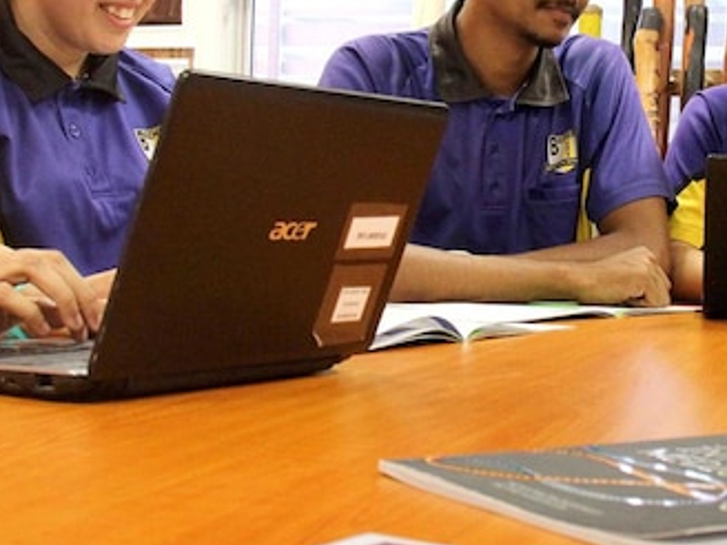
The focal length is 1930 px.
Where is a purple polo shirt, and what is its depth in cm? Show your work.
Location: (513, 136)
Edge pixels: (322, 69), (663, 193)
Size in the image = √((663 - 322)² + (193 - 69)²) = 363 px
True size ≈ 46.0 cm
Distance = focal length × true size / size in the image = 1930 × 46.0 / 363 = 244.6 cm
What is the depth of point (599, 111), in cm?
249.2
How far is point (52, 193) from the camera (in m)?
2.059
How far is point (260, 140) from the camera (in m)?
1.291
